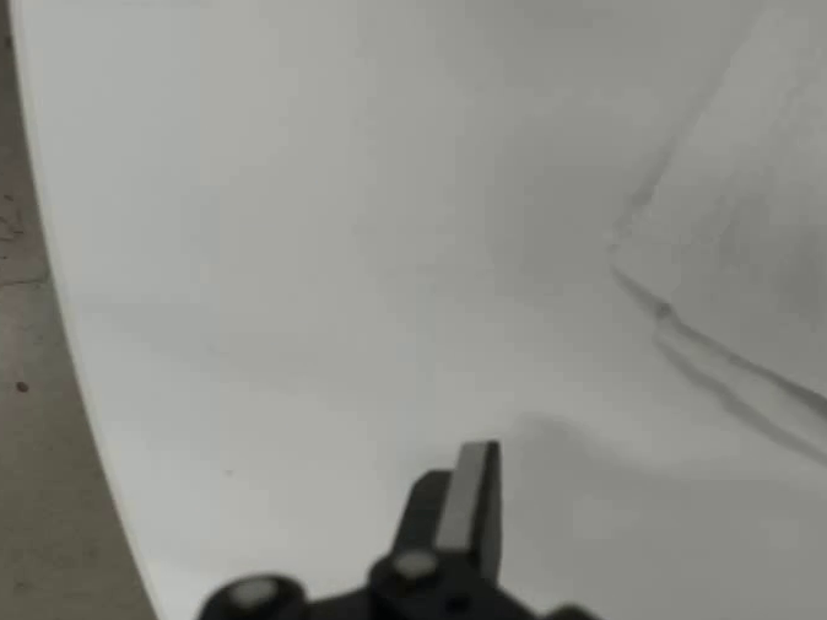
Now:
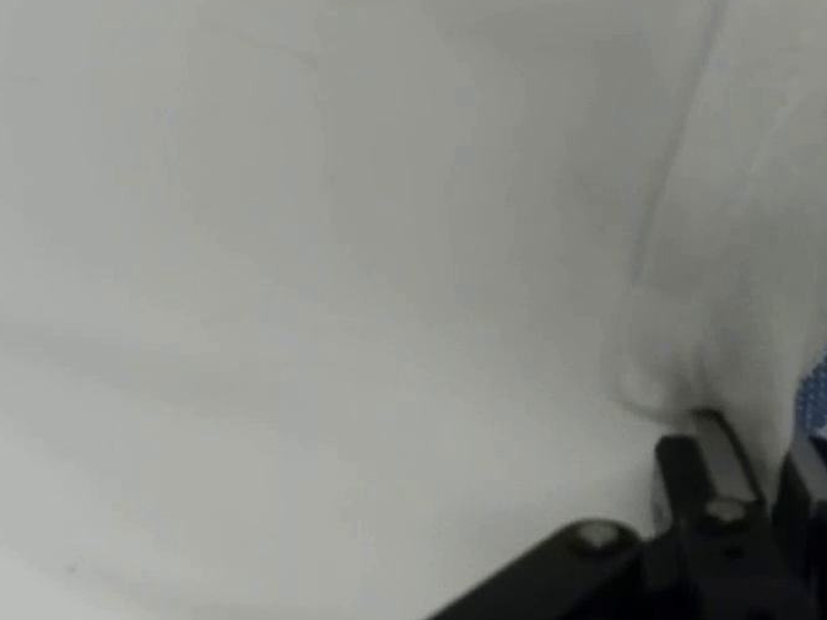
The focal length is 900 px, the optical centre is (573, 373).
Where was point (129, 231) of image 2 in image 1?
[289, 149]
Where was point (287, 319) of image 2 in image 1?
[433, 230]
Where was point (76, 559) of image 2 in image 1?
[233, 464]
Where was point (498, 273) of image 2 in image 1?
[631, 179]
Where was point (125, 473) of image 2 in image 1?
[280, 381]
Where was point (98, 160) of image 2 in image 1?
[262, 81]
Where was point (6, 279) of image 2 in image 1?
[175, 198]
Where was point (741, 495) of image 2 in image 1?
on the gripper
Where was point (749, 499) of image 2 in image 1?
on the gripper
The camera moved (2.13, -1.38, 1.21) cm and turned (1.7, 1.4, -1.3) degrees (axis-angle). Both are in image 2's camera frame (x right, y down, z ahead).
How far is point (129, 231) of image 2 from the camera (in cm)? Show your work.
Match in image 1: (289, 149)
Lens distortion: small
Without the rotation = (289, 149) rotated by (-1.7, -1.4, 1.3) degrees = (272, 169)
Parallax in x = 272 - 129 = 143 px
Pixels from centre = 272 - 573 = -301 px
Depth = (focal length * move right - pixels from centre * move ahead) / parallax = (900 * 2.13 - (-301) * 1.21) / 143 = (1917 - (-364.21)) / 143 = 2281.21 / 143 = 16.0 cm
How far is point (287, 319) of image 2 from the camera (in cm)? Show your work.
Match in image 1: (433, 230)
Lens distortion: small
Without the rotation = (433, 230) rotated by (-1.7, -1.4, 1.3) degrees = (414, 253)
Parallax in x = 414 - 287 = 127 px
Pixels from centre = 414 - 573 = -159 px
Depth = (focal length * move right - pixels from centre * move ahead) / parallax = (900 * 2.13 - (-159) * 1.21) / 127 = (1917 - (-192.39)) / 127 = 2109.39 / 127 = 16.6 cm
